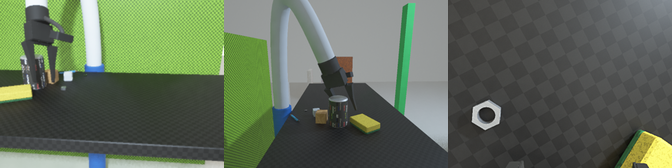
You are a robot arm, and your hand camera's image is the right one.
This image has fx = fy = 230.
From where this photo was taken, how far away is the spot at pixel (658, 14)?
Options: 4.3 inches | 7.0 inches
7.0 inches
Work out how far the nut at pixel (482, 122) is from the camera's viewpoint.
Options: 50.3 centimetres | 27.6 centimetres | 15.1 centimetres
15.1 centimetres
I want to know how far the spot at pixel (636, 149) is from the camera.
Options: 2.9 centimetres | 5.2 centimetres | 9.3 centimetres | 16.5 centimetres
16.5 centimetres
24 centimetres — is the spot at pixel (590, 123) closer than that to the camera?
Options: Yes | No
Yes
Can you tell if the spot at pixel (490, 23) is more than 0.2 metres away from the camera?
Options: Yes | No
No
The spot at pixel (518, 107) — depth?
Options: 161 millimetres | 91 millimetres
161 millimetres
